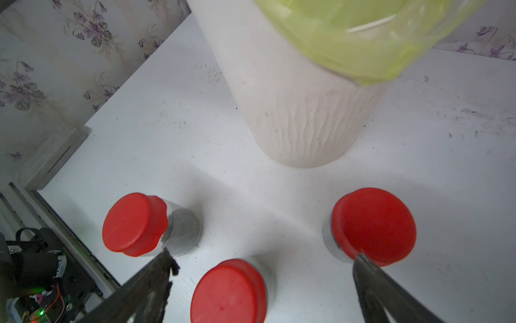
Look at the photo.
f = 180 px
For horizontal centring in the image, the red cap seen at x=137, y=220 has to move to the right.
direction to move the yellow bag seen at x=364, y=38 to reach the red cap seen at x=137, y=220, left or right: left
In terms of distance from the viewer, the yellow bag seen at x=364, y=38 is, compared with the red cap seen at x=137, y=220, closer.
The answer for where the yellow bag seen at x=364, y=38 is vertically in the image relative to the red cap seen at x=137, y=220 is up.
